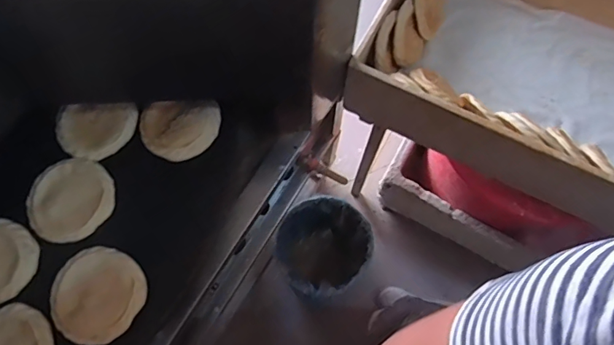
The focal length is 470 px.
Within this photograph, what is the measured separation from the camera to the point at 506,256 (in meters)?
1.263

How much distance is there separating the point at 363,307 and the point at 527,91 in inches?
31.41

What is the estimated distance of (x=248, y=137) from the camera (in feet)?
2.793

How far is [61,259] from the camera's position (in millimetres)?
736

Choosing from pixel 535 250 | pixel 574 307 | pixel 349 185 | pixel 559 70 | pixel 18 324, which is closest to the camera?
pixel 574 307

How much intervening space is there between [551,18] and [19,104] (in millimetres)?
1083

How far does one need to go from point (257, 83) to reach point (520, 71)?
0.584 metres

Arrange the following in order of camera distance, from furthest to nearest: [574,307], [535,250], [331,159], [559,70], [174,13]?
[331,159], [535,250], [559,70], [174,13], [574,307]

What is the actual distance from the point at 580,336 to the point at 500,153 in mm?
712

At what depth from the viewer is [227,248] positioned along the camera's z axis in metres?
0.818

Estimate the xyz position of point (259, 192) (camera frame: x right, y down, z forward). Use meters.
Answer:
(-0.087, 0.036, 0.852)

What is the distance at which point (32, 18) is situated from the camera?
762mm

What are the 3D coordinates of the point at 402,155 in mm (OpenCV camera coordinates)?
(260, -48, 1274)

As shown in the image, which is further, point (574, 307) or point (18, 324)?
point (18, 324)

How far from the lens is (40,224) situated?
0.739 m

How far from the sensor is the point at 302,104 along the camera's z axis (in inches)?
32.76

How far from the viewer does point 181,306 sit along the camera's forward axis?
0.782 meters

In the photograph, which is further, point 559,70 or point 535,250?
point 535,250

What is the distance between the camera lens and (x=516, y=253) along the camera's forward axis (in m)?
1.226

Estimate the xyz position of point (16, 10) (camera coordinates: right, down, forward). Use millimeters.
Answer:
(-464, -260, 749)

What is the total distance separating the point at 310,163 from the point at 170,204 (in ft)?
1.261

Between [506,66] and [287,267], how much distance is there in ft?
2.306

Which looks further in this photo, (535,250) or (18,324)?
(535,250)
